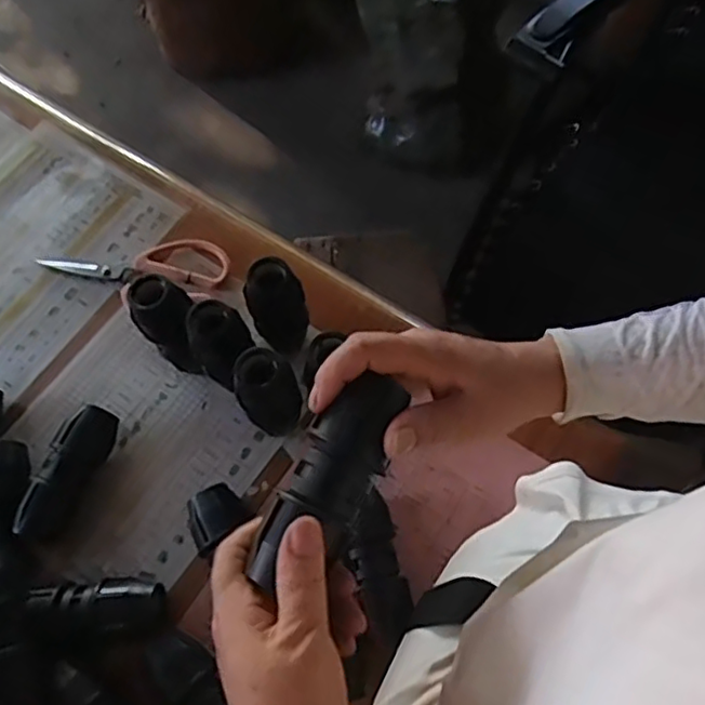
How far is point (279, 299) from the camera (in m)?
0.547
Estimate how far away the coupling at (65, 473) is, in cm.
56.4
